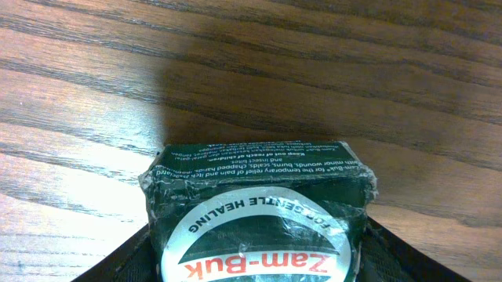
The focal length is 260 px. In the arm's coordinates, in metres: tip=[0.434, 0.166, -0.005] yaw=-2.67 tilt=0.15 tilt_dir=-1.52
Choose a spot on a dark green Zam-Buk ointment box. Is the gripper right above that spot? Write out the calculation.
Dark green Zam-Buk ointment box: pixel (256, 204)
Where the gripper would land: (247, 224)
Error right in the image: about 0.001 m
Error up in the image: about 0.025 m
Image right, in the arm's axes = (cos(yaw), sin(yaw)) = (cos(-2.67), sin(-2.67)) = (-0.891, -0.454)
Image up, in the arm's axes = (-sin(yaw), cos(yaw)) = (0.454, -0.891)
Move = error right * image right + error up * image up = 0.001 * (-0.891, -0.454) + 0.025 * (0.454, -0.891) = (0.010, -0.023) m
Target = tip + move = (0.434, 0.166) + (0.010, -0.023) = (0.444, 0.143) m
Distance to move = sqrt(0.010^2 + (-0.023)^2) = 0.025 m
Lined up (within 0.02 m)? 0.025 >= 0.02, so no
